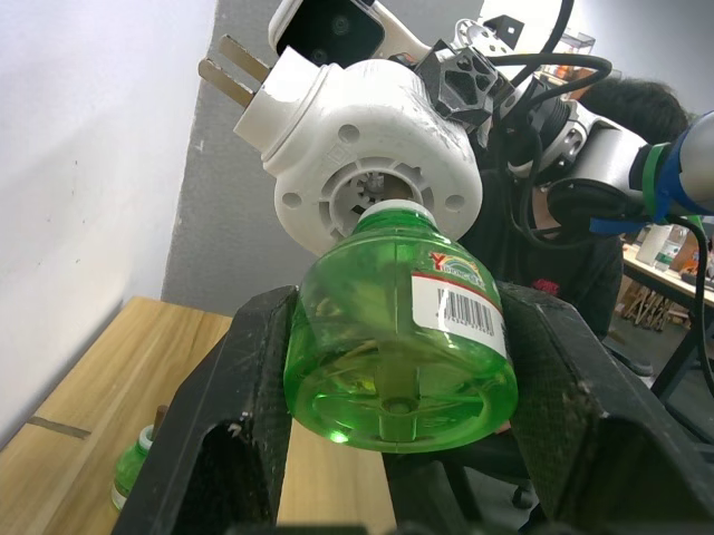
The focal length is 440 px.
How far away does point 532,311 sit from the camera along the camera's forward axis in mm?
76

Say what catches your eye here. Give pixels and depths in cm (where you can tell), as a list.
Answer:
- person (626, 122)
- heater (369, 156): 11.9 cm
- bottle (402, 346): 6.4 cm

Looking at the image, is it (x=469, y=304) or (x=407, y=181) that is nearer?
(x=469, y=304)

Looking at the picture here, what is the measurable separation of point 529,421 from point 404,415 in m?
0.021

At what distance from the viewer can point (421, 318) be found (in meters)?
0.066

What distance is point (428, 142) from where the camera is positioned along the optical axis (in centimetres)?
11.6

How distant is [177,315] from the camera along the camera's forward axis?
52.4cm

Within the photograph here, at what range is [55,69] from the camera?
0.912ft

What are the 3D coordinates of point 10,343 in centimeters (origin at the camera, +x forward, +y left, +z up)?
(29.1, 23.3, -5.2)

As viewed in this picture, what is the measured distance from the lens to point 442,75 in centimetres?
13.7

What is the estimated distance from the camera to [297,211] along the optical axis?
0.128 m

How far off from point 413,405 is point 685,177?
0.934 ft

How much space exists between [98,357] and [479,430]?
0.430 metres

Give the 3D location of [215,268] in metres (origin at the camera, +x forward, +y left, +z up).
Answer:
(0.742, 0.241, -0.003)

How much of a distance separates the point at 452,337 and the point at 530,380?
19 millimetres

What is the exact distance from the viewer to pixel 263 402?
0.209 feet

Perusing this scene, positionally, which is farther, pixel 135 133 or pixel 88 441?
pixel 135 133
